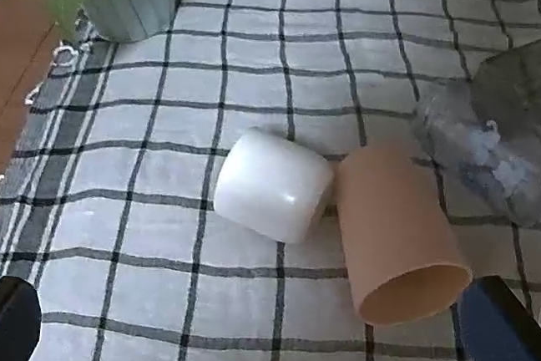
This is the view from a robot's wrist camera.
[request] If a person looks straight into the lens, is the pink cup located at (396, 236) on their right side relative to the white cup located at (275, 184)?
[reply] no
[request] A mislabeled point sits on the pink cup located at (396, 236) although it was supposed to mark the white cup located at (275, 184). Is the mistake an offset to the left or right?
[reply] right
